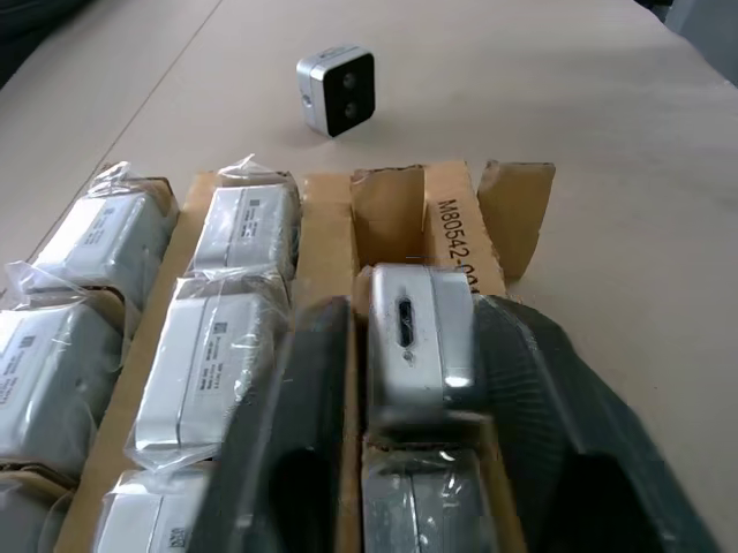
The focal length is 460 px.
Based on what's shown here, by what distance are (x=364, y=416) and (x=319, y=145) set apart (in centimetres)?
17.7

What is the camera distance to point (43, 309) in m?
0.112

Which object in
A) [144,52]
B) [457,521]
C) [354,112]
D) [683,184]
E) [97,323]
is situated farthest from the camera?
[144,52]

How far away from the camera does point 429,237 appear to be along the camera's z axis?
15.3 centimetres

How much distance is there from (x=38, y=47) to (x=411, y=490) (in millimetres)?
429

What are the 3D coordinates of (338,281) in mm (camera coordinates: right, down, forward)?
(-9, 0, 128)

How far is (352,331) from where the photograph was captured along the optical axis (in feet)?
0.351

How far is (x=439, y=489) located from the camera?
83 mm

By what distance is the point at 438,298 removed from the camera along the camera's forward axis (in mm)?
108

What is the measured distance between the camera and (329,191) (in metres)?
0.159

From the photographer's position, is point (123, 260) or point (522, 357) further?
point (123, 260)

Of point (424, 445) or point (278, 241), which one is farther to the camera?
point (278, 241)

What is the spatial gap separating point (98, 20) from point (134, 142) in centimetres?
22.0

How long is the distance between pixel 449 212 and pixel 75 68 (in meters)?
0.317

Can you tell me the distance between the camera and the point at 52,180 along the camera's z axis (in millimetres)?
228

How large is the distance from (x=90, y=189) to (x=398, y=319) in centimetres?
11.4

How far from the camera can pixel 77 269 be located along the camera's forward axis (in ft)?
0.398

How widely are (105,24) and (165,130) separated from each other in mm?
203

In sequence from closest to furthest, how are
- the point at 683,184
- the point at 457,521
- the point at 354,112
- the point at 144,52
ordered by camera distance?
the point at 457,521 → the point at 683,184 → the point at 354,112 → the point at 144,52

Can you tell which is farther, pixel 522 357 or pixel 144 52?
pixel 144 52

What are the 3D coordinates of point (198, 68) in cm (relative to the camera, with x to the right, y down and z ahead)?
(-12.0, -15.0, 31.7)

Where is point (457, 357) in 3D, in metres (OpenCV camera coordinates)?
(0.018, 0.016, 0.097)

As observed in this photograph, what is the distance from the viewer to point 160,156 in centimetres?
24.2
